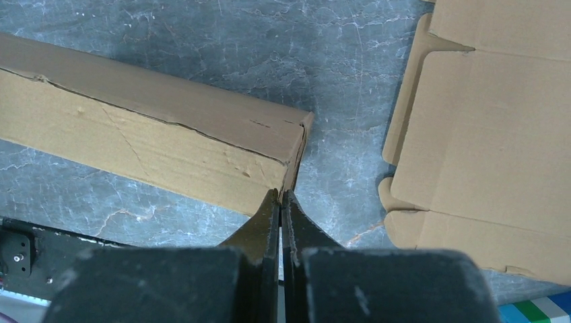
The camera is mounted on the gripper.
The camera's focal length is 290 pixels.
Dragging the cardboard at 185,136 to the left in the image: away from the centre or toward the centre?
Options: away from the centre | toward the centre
away from the centre
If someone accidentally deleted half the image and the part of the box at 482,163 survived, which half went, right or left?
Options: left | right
left
